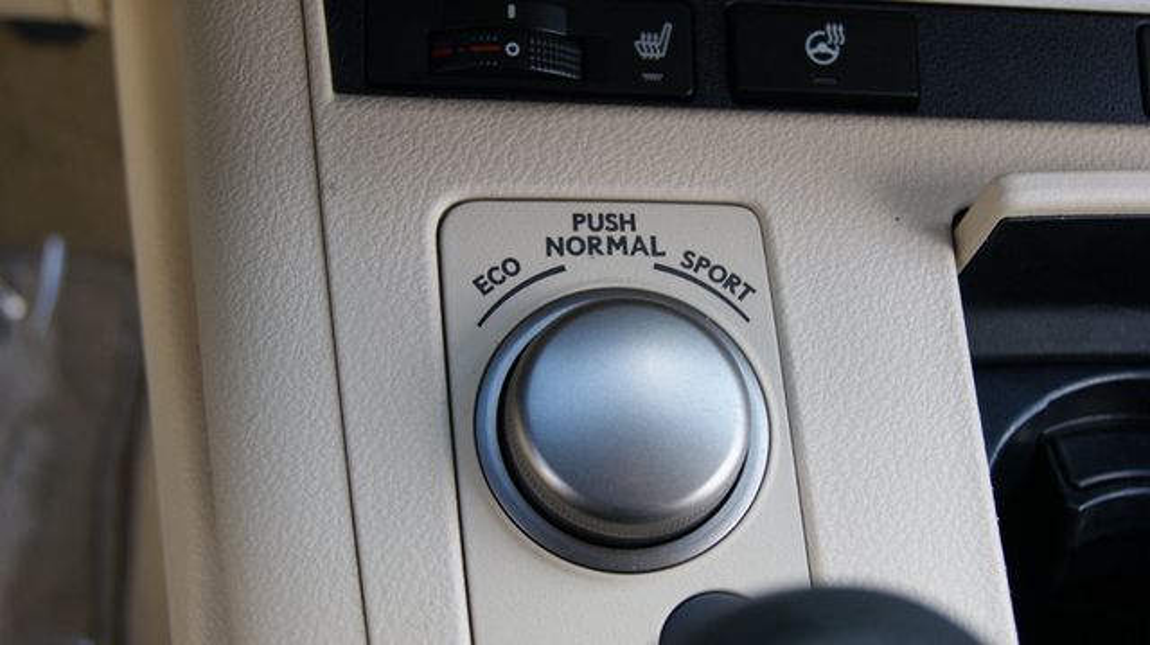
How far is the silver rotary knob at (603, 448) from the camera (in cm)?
24.2
